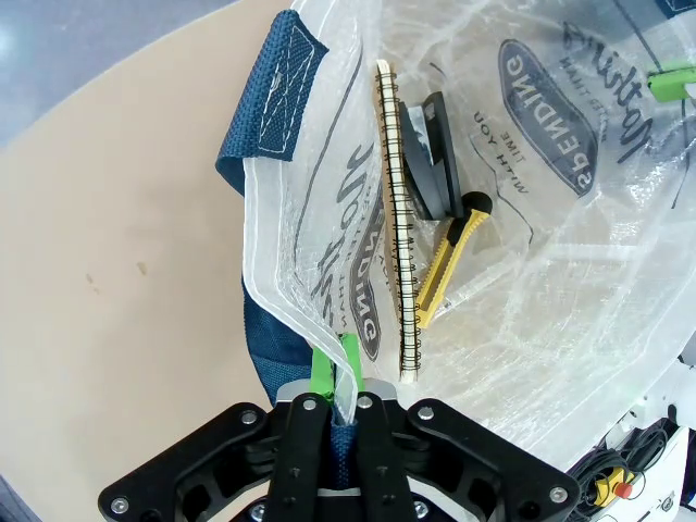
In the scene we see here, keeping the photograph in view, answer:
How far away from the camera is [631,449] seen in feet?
2.292

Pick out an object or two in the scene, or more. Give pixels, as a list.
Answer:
- navy handle [271,109]

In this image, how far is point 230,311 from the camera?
355mm

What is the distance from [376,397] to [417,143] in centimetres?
25.7

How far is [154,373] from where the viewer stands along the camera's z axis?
0.348 m

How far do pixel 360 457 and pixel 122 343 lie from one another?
1.097ft

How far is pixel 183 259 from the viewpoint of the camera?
1.118 feet

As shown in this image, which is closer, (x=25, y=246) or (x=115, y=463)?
(x=25, y=246)

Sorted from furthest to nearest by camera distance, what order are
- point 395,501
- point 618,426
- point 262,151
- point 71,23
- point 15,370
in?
point 618,426 → point 15,370 → point 71,23 → point 262,151 → point 395,501

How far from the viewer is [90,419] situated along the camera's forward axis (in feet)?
1.112

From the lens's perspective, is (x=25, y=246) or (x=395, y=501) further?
(x=25, y=246)

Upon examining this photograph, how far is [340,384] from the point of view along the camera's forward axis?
0.124 metres

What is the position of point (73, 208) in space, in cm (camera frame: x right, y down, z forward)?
(-26.3, -5.6, 31.1)

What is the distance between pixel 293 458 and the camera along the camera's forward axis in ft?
0.284

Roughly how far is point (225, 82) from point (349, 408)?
12.64 inches

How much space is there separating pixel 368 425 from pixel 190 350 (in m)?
0.296

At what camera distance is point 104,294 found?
329 mm

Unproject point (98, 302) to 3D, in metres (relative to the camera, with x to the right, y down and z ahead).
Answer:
(-0.241, 0.035, 0.328)
